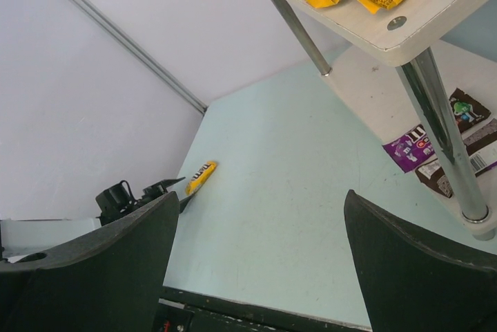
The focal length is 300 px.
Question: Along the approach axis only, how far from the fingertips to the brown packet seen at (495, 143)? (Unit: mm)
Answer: 170 millimetres

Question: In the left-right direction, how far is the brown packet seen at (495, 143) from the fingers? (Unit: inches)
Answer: 11.5 inches to the right

